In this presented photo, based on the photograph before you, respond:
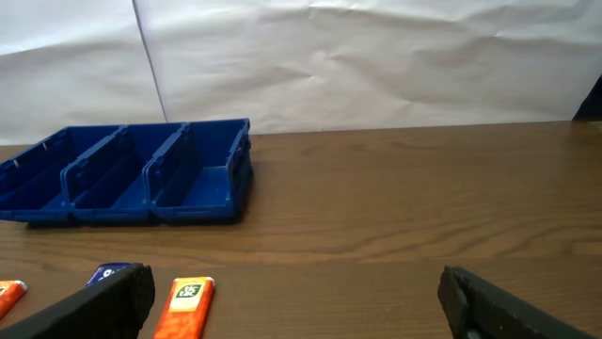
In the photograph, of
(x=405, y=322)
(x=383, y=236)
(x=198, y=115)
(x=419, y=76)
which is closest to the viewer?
(x=405, y=322)

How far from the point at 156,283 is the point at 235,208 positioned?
112mm

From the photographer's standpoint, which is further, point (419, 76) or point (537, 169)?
point (419, 76)

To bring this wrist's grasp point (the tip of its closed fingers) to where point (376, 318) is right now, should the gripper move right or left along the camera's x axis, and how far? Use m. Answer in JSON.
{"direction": "right", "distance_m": 0.066}

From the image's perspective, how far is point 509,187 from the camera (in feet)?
1.359

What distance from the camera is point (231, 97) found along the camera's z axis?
553 millimetres

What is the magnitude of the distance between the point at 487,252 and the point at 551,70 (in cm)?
41.0

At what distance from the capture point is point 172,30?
50.1cm

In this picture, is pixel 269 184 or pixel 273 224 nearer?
pixel 273 224

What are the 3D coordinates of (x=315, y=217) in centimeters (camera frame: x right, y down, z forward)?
(2.0, 5.5, 38.4)

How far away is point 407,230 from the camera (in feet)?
1.160

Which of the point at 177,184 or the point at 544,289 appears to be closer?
the point at 544,289

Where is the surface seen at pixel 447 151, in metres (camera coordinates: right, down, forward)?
(0.246, -0.036, 0.510)

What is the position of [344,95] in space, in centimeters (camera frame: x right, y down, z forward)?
(8.0, -13.6, 54.6)

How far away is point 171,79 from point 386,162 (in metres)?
0.396

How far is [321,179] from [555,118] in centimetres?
47.8

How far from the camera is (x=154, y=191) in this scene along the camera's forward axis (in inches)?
14.00

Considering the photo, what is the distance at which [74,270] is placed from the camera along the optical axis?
326 millimetres

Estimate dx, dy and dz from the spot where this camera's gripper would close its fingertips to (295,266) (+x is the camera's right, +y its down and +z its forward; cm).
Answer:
(-0.4, 6.6, 21.7)

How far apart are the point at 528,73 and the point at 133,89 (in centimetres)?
69.7

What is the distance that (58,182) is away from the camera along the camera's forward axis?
17.22 inches

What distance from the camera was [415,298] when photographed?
277mm

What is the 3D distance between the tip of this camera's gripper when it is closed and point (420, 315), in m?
0.214

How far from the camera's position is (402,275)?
299 millimetres

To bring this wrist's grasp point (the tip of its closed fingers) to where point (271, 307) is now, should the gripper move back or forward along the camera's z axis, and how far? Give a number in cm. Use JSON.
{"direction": "forward", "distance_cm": 17.7}

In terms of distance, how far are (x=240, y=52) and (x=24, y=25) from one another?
1.180ft

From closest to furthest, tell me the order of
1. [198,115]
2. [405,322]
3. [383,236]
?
[405,322]
[383,236]
[198,115]
